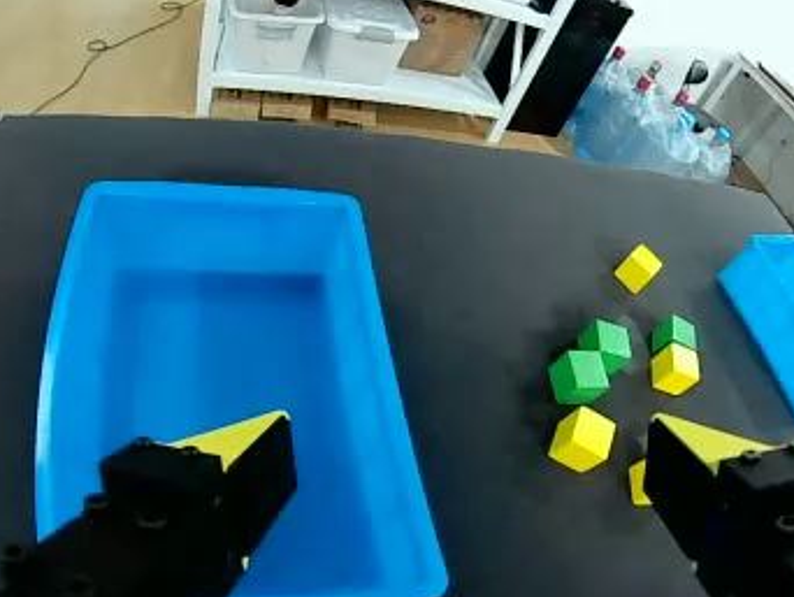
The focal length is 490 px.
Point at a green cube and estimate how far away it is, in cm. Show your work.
Pixel: (576, 377)
Edge pixels: (551, 384), (605, 370)
Span in the image = √((605 − 551)² + (384 − 370)²) = 56 px
Physical span ≈ 4.1 cm
Distance = focal length × physical span ÷ span in the image = 490 × 4.1 ÷ 56 = 35.9 cm
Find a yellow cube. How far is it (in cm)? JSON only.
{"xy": [581, 435], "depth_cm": 29.5}
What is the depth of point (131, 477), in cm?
6.2
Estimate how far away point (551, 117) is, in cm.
206.7
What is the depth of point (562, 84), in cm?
193.9
